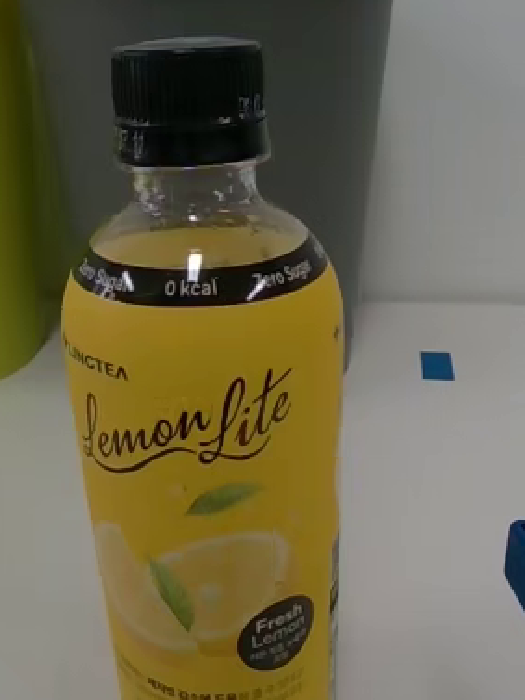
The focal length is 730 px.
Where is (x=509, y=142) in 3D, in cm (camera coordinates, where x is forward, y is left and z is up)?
(50.1, -16.8, 14.2)

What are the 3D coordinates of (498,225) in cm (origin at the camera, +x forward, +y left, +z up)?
(52.8, -16.9, 8.9)

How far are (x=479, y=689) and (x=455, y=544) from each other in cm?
7.3

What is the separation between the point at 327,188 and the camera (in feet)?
1.196

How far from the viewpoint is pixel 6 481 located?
0.357 meters

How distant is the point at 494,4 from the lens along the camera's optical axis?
1.514ft

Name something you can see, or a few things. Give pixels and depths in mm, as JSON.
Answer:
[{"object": "bottle", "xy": [210, 470], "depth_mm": 144}]

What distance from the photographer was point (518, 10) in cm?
46.2

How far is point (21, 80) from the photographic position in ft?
1.329

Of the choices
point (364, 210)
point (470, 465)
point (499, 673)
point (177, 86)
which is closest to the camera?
point (177, 86)

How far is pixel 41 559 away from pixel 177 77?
23.8cm

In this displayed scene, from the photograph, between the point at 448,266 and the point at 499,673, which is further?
the point at 448,266

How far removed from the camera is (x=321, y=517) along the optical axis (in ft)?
0.538

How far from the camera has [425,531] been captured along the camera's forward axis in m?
0.319

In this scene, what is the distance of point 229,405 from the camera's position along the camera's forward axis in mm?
138

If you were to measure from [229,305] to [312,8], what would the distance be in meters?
0.225

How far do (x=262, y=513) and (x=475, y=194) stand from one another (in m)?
0.423

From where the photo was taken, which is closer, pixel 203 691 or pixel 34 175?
pixel 203 691
